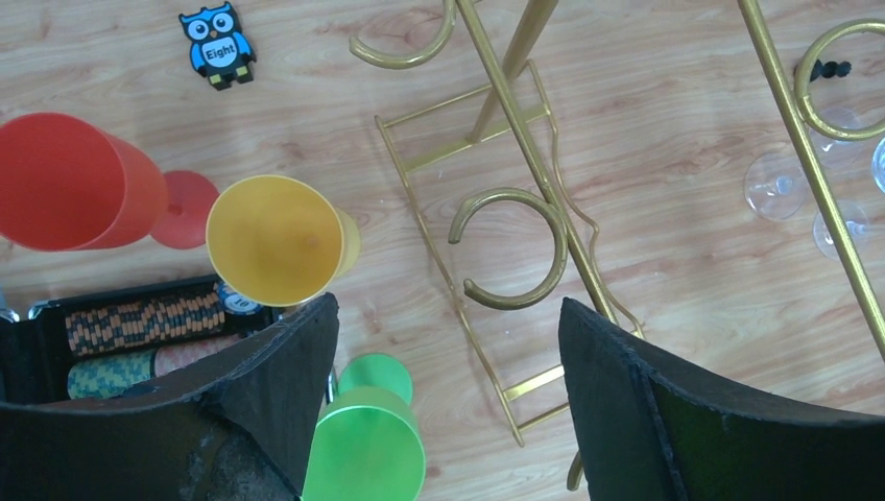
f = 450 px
(1) From the camera's view, which way, left or right, would the green cup at pixel <376, 371> need to slide to meet the gripper?
1) right
2) left
Solution: 1) right
(2) If the red cup at pixel <84, 195> and the green cup at pixel <376, 371> got mixed up and traded places, where would the red cup at pixel <84, 195> sit relative to the green cup at pixel <376, 371> afterward, left or right?
1) right
2) left
Solution: 1) right
(3) If this image were split down the middle into two tiles, which tile would hold the red cup at pixel <84, 195>, right or left?
1) right
2) left
Solution: 2) left
